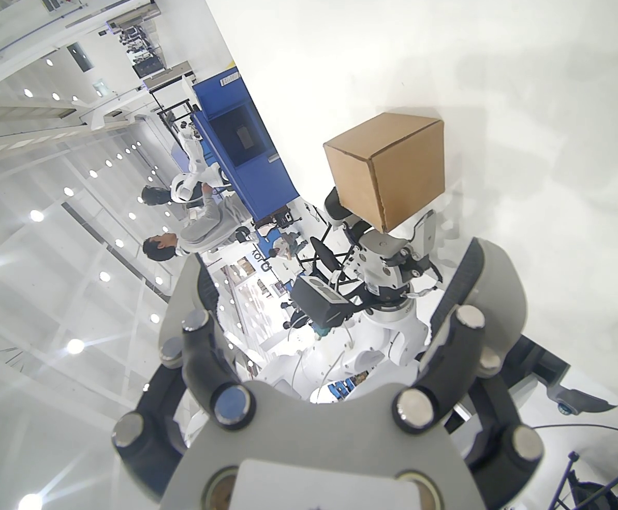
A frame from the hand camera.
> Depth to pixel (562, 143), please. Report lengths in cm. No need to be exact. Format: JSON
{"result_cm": 13}
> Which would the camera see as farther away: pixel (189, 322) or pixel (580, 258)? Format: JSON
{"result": "pixel (580, 258)"}
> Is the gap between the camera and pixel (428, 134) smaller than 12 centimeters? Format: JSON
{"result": false}
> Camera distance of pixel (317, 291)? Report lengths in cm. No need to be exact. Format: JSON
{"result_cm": 27}
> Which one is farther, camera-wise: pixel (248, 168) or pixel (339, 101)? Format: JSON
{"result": "pixel (248, 168)"}
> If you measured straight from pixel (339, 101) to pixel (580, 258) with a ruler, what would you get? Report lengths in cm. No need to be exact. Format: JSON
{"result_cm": 29}
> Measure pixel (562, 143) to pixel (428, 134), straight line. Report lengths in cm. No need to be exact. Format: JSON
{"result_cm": 9}
